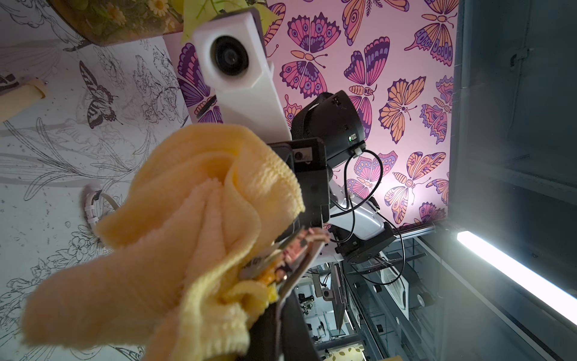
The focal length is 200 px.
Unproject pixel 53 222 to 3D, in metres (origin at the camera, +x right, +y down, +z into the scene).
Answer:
(-0.228, 0.043, 0.204)

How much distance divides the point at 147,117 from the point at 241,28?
0.392 meters

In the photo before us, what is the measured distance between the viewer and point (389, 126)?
2.426 ft

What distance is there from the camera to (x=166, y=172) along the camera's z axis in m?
0.078

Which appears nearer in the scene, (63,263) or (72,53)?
(63,263)

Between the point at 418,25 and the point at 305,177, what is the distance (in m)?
0.782

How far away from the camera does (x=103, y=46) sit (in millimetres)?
324

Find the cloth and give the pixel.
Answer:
(187, 234)

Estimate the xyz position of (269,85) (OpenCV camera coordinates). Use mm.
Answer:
(-6, -55, 131)

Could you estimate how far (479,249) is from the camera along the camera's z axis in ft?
2.405

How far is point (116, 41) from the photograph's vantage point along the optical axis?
0.317 m

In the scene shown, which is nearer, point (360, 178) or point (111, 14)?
point (111, 14)

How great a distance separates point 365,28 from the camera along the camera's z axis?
63.0 centimetres

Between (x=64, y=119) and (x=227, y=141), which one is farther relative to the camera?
(x=64, y=119)

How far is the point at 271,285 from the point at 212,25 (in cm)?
11.8

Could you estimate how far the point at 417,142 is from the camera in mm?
768

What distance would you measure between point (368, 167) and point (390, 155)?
94mm

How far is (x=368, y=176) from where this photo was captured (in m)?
0.792
